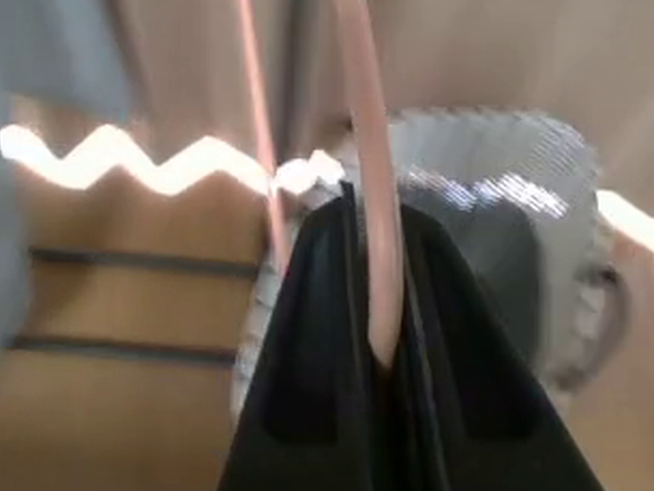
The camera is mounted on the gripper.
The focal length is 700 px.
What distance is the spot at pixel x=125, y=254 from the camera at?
1.089 m
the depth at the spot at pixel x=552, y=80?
1.010 m
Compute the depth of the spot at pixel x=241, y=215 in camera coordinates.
1.142 m
